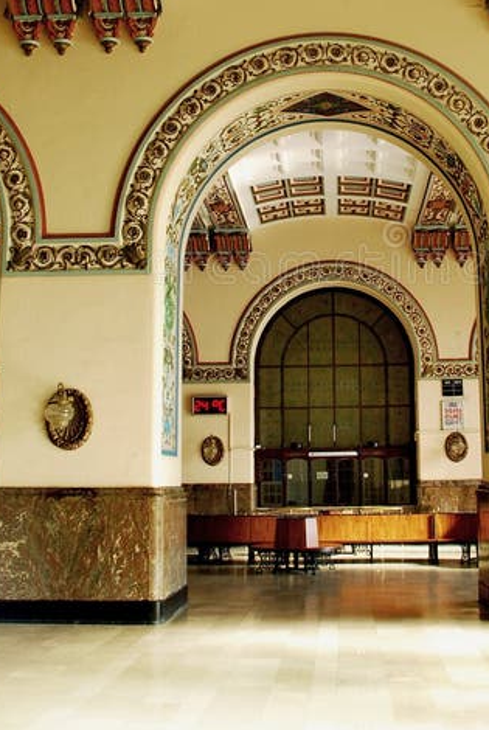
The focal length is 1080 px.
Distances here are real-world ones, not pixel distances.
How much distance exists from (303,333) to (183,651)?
36.9ft

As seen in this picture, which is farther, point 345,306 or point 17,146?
point 345,306

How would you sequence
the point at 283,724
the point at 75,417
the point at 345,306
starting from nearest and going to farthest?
the point at 283,724, the point at 75,417, the point at 345,306

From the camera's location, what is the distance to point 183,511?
9.82m

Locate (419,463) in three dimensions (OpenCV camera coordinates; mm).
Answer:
(2800, 1560, 17320)

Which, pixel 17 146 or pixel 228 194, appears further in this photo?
pixel 228 194

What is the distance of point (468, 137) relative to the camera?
28.8ft

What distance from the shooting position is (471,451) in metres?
17.3

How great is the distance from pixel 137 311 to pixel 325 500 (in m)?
9.98

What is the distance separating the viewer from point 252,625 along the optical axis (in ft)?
28.5

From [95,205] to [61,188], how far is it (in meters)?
0.32

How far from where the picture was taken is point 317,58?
896cm

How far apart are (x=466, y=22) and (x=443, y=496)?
982 cm

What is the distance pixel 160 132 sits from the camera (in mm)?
8975

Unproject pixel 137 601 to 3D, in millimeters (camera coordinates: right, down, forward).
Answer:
(-815, 1808, 8663)

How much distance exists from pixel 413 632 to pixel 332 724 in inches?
114

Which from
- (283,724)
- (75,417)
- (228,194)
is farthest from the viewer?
(228,194)

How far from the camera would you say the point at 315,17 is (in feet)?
29.5

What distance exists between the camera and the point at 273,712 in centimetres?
569

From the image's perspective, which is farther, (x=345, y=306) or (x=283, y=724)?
(x=345, y=306)

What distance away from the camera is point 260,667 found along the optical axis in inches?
272

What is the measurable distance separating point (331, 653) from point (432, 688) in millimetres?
1331

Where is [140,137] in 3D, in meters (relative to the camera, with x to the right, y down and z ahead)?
(-0.87, -1.91, 9.00)
